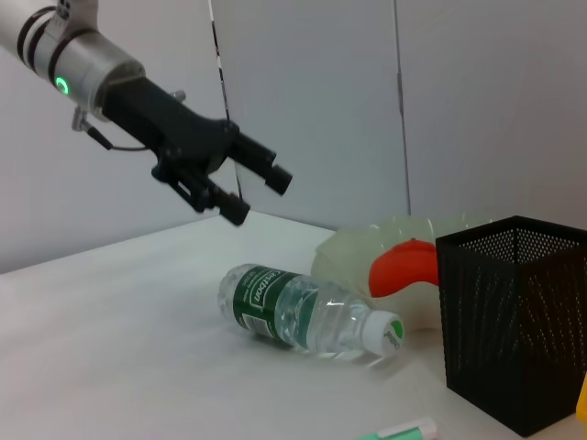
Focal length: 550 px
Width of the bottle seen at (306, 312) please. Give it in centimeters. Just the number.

5.6

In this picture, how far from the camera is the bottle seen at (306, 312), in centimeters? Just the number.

44.0

